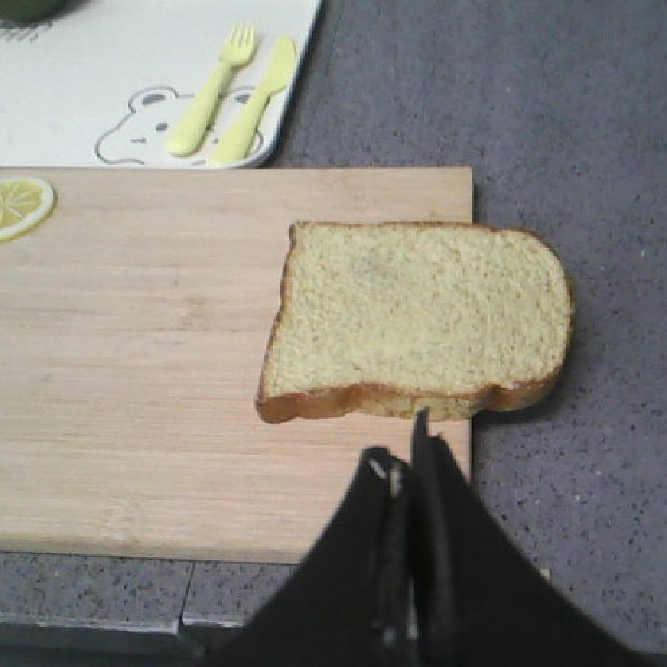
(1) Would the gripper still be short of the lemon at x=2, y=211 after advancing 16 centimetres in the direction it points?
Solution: Yes.
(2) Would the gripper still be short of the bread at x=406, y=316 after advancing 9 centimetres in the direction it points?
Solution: Yes.
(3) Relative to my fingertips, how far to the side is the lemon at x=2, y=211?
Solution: Left 23.5 centimetres.
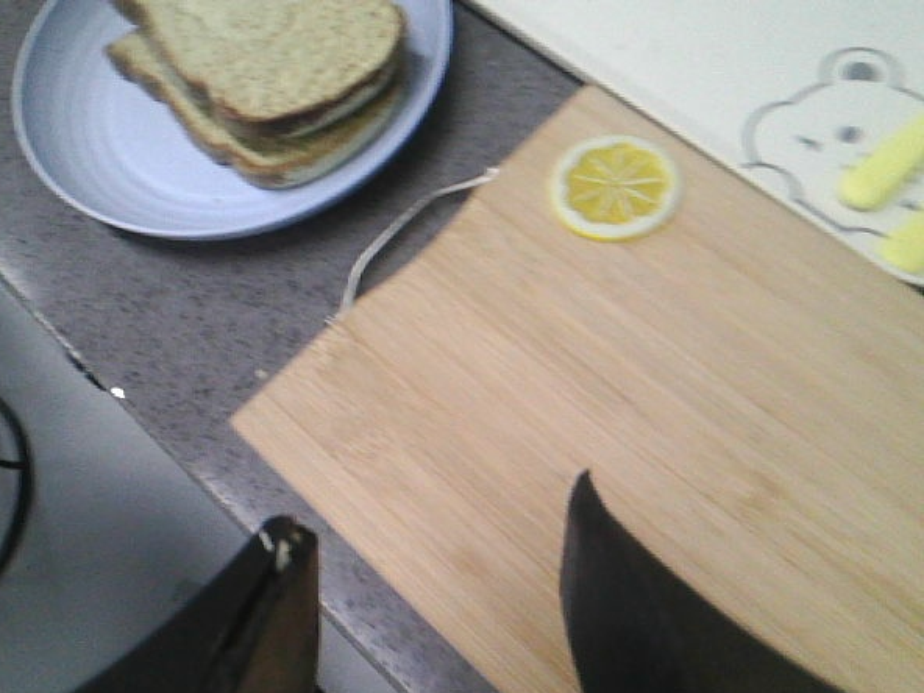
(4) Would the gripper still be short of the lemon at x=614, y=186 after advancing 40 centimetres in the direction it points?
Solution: No.
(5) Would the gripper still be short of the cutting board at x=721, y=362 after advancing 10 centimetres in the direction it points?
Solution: Yes.
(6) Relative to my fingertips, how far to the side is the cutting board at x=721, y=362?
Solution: Right 12.2 centimetres.
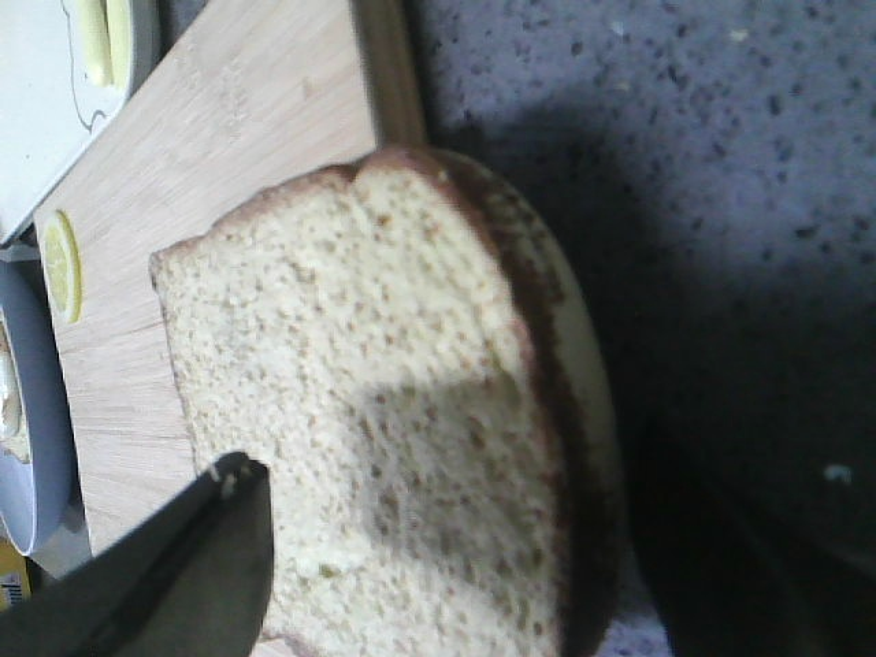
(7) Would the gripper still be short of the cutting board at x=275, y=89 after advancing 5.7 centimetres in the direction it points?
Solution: Yes.
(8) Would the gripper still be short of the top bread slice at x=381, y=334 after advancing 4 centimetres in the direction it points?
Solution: No.
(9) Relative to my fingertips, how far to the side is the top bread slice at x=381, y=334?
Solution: Left 1.3 centimetres.
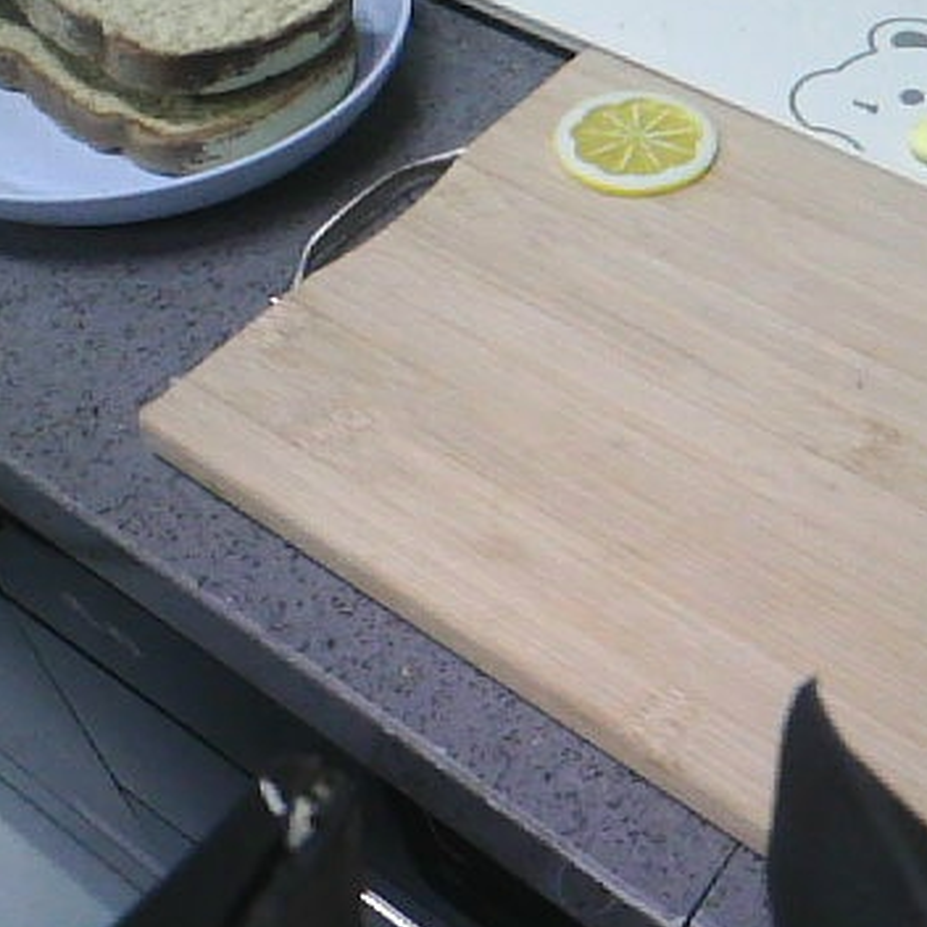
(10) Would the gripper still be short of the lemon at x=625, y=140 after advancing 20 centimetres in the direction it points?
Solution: Yes.
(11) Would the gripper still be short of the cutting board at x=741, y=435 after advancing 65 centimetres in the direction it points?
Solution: No.
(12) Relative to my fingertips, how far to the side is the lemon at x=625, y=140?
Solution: Right 2.7 centimetres.
